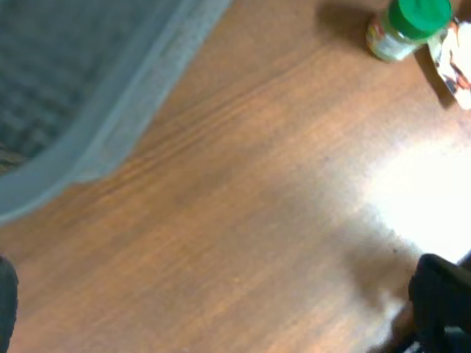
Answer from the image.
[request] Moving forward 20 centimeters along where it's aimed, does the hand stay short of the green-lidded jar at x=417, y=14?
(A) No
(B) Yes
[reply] (B) Yes
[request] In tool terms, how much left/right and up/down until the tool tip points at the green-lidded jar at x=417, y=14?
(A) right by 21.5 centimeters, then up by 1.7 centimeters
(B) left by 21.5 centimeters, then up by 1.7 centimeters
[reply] (A) right by 21.5 centimeters, then up by 1.7 centimeters
